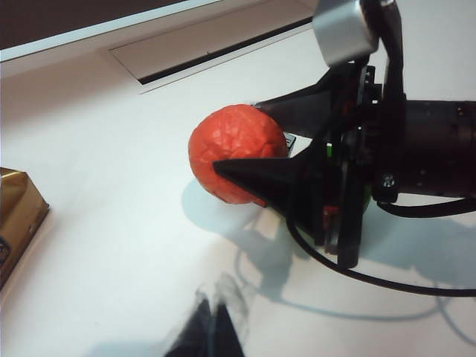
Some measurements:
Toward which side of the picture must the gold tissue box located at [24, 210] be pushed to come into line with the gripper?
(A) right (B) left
A
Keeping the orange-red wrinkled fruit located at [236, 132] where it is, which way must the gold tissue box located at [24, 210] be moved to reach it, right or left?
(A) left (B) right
B
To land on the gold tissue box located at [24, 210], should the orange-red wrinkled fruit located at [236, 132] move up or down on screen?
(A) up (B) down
B
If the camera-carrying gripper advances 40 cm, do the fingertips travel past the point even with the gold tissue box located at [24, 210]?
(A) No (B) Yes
B
